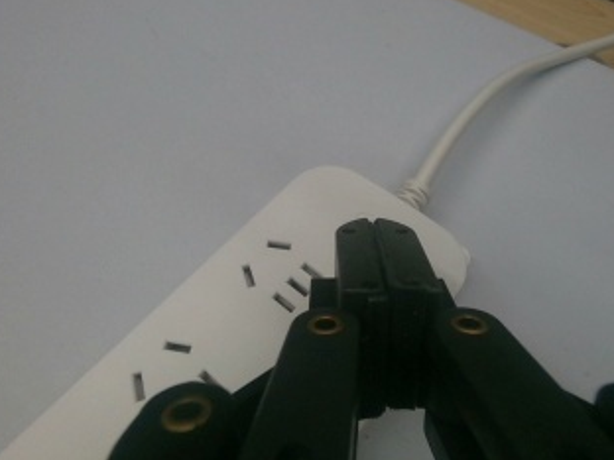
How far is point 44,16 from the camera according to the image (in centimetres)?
25.6

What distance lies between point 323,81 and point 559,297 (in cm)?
14.9

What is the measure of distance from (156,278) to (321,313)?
4.44 inches

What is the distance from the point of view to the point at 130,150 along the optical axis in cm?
20.1

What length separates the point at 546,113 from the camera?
205 mm

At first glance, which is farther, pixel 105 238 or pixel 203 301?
pixel 105 238

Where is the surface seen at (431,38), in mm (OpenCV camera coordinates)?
(71, -109, 238)

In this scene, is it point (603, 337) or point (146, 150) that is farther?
point (146, 150)

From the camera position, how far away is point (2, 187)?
19.2 cm

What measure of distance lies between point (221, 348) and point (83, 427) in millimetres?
39

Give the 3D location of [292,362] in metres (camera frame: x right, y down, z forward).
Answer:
(-0.002, 0.019, 0.061)

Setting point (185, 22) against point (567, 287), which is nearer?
point (567, 287)

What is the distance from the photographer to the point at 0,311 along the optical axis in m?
0.163

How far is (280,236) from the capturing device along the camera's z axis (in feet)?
0.455

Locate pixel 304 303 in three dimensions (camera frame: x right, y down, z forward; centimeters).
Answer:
(-0.1, 2.2, 12.7)

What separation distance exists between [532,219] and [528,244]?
0.013 m

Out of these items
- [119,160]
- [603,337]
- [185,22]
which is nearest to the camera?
[603,337]

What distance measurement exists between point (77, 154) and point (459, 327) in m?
0.193

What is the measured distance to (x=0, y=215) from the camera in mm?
185

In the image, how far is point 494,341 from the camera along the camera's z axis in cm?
6.2

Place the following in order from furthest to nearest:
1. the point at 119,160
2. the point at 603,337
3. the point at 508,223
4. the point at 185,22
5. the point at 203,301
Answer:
the point at 185,22 → the point at 119,160 → the point at 508,223 → the point at 603,337 → the point at 203,301

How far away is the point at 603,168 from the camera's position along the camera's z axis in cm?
18.7

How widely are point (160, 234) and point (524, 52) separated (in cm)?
21.3
